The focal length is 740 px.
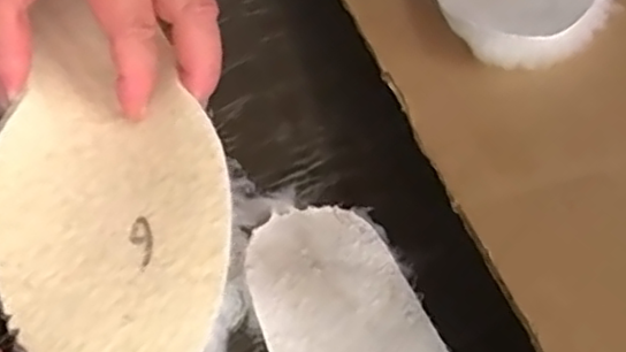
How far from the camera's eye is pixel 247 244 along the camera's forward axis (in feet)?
1.067

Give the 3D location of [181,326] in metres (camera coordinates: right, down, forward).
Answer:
(-0.048, 0.056, 0.291)

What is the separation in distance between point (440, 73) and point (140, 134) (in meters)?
0.141

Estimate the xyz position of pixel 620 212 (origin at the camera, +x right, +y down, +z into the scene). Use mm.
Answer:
(121, 14, 279)

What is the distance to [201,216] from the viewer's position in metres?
0.308

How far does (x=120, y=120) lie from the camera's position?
0.332 metres

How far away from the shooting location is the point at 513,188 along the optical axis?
29.3cm

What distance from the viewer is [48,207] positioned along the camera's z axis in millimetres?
302

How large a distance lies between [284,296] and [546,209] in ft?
0.367

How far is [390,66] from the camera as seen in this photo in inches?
14.05

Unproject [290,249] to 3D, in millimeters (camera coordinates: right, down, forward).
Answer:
(-9, 32, 331)

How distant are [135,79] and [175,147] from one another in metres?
0.033

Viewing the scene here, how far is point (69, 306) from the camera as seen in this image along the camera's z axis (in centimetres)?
28.7

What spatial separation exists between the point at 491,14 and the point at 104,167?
0.188 metres

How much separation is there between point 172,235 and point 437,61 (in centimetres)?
15.1

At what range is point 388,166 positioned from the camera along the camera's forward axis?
38.0 cm

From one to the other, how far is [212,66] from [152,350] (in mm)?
116

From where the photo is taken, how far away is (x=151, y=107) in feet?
1.069
